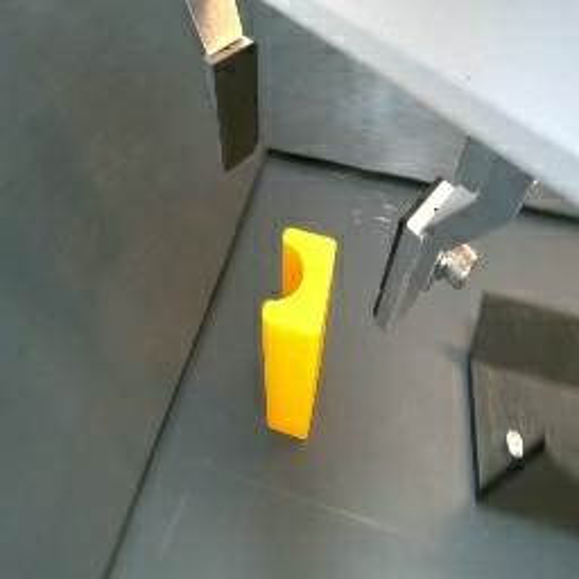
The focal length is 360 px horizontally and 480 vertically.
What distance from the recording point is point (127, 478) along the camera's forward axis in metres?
0.216

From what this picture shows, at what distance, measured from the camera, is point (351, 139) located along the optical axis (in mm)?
364

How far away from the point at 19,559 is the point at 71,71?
219mm

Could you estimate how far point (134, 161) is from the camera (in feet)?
0.845

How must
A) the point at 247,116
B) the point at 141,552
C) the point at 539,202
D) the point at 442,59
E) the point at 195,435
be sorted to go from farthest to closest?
the point at 539,202 > the point at 195,435 > the point at 141,552 > the point at 247,116 > the point at 442,59

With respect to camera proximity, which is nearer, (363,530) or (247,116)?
(247,116)

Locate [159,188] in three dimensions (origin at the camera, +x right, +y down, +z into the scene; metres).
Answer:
(-0.094, -0.059, 0.269)

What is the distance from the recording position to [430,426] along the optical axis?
24.7 centimetres

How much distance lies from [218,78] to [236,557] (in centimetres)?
19.4

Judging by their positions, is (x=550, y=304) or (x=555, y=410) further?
(x=550, y=304)

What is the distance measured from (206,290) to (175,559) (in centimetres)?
14.3

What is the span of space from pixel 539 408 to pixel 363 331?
128 mm

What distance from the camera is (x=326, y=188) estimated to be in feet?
1.191

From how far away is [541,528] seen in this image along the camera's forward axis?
217mm

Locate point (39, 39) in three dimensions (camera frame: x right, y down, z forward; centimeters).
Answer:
(-15.5, -12.0, 22.3)

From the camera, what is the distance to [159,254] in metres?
0.259

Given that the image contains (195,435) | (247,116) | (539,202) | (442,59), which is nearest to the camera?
(442,59)

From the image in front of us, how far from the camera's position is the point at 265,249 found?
32.3 cm

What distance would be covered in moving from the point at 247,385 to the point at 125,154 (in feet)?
0.502

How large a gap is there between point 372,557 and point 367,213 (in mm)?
226

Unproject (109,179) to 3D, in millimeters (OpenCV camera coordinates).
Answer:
(-118, -58, 241)

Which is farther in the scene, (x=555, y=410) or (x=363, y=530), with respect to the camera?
(x=555, y=410)

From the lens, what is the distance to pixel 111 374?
219 mm
